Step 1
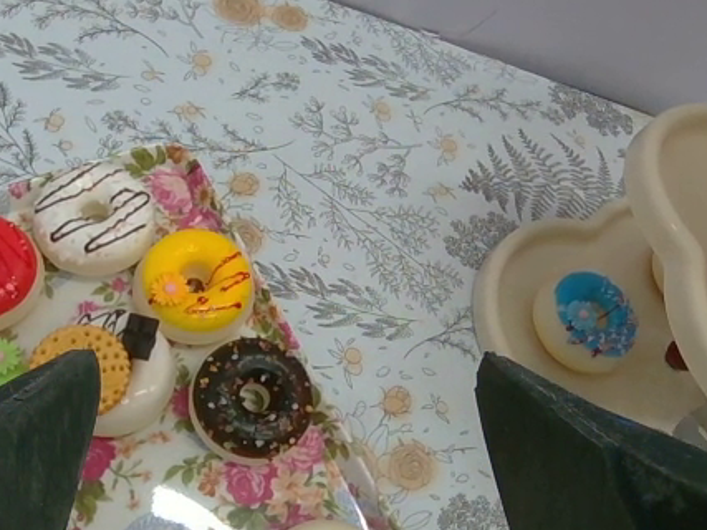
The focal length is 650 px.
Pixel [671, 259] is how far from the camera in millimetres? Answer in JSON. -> {"value_mm": 329}
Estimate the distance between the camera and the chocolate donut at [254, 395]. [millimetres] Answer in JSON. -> {"value_mm": 349}
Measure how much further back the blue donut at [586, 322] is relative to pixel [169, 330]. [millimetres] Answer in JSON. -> {"value_mm": 80}
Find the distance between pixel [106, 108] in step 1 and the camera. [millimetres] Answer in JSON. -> {"value_mm": 425}
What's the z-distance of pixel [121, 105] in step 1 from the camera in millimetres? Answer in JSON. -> {"value_mm": 430}
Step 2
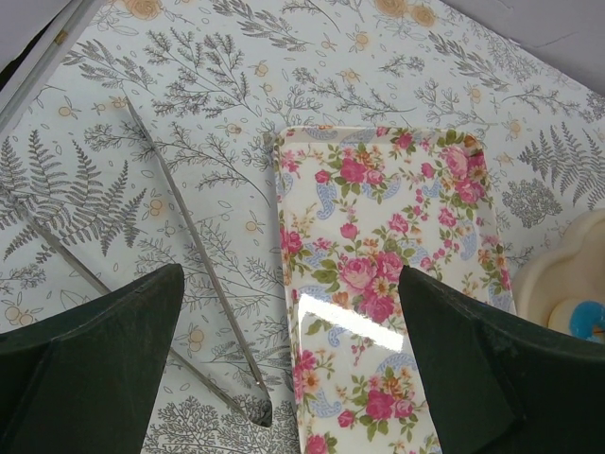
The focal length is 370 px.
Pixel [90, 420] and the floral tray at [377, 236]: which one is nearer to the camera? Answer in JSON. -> {"value": "pixel [90, 420]"}
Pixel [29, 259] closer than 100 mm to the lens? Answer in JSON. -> {"value": false}
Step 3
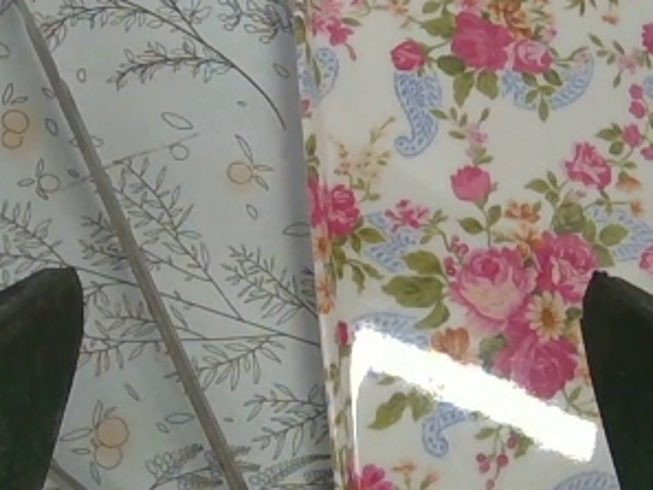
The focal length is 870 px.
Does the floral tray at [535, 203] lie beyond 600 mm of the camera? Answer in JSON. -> {"value": false}
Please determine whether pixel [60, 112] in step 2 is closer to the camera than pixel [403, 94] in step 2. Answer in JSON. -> {"value": true}
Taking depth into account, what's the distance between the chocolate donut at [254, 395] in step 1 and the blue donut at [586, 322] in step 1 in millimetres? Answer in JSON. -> {"value_mm": 221}
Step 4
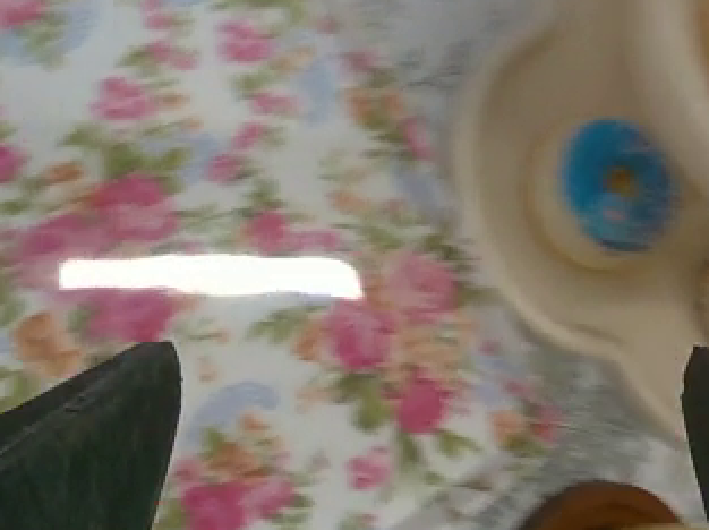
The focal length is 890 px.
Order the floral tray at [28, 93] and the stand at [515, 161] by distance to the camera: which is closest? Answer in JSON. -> {"value": "floral tray"}
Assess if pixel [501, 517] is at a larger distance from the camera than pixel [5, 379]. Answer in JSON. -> {"value": true}
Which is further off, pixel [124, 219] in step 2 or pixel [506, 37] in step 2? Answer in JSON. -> {"value": "pixel [506, 37] in step 2"}
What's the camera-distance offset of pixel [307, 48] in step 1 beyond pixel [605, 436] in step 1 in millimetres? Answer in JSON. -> {"value_mm": 409}
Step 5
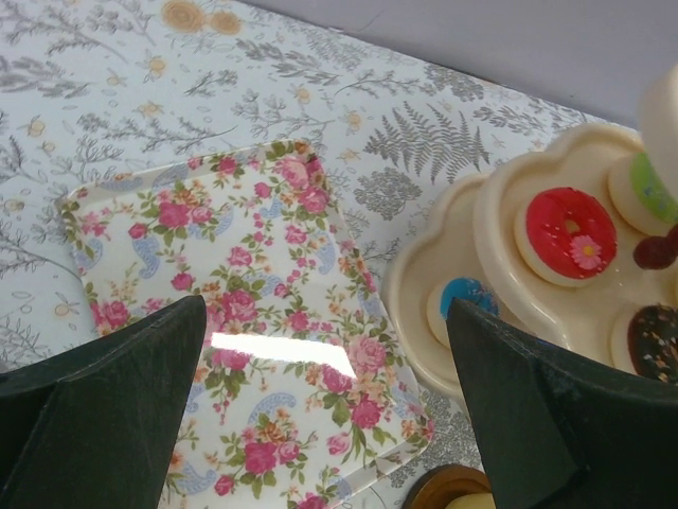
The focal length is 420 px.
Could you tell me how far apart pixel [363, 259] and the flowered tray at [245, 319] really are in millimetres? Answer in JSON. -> {"value_mm": 124}
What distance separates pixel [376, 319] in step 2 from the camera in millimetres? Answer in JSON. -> {"value_mm": 318}
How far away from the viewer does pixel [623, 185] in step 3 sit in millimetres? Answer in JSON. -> {"value_mm": 336}
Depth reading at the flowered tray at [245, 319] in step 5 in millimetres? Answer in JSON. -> {"value_mm": 336}
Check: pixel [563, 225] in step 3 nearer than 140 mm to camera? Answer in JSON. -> {"value": false}
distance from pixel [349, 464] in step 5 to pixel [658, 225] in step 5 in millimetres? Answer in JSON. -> {"value_mm": 296}
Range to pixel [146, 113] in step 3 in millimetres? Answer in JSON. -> {"value_mm": 304}
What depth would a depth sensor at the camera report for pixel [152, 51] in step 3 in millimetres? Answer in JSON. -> {"value_mm": 307}
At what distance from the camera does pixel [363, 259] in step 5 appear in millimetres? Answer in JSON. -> {"value_mm": 390}
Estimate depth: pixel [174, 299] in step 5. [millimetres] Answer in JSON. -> {"value_mm": 323}
